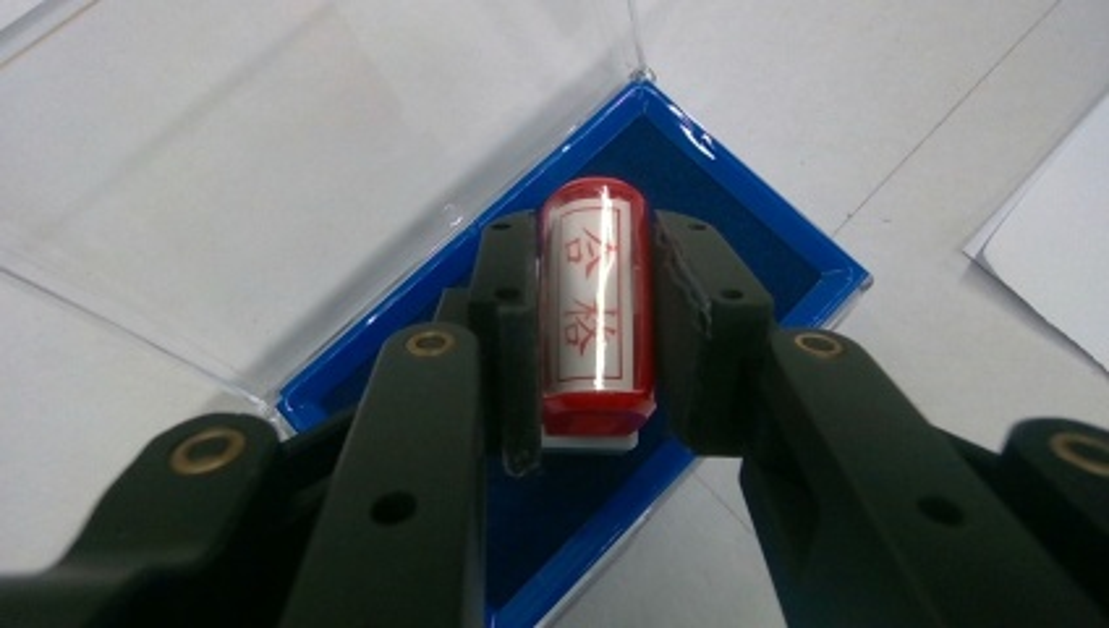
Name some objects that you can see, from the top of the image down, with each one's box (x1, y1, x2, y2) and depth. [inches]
1. white paper: [968, 97, 1109, 366], 6.3 in
2. white paper: [547, 199, 636, 392], 4.3 in

